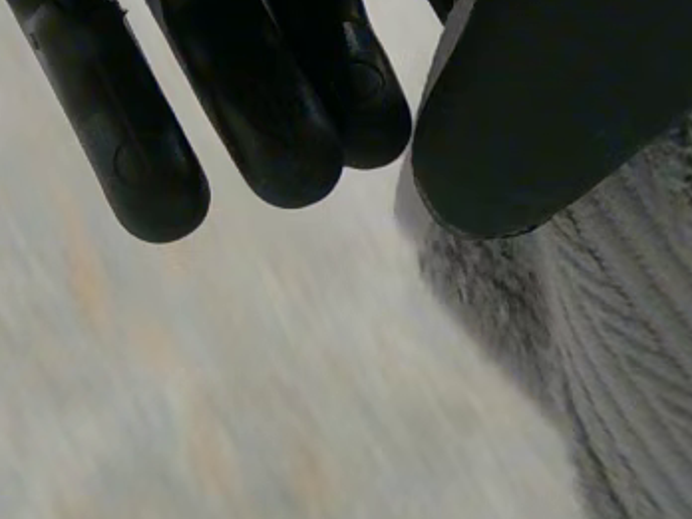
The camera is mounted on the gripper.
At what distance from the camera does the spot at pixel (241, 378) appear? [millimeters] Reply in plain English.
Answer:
From the lens, the spot at pixel (241, 378) is about 545 millimeters away.
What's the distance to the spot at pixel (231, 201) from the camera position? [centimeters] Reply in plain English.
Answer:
From the lens, the spot at pixel (231, 201) is about 58 centimeters away.
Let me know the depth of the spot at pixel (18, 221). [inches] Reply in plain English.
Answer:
Measured from the camera, the spot at pixel (18, 221) is 23 inches away.
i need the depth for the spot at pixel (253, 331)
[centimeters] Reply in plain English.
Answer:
From the lens, the spot at pixel (253, 331) is about 55 centimeters away.
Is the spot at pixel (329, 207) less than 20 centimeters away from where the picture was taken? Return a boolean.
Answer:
False
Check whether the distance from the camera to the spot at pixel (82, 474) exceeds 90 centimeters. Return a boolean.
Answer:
False
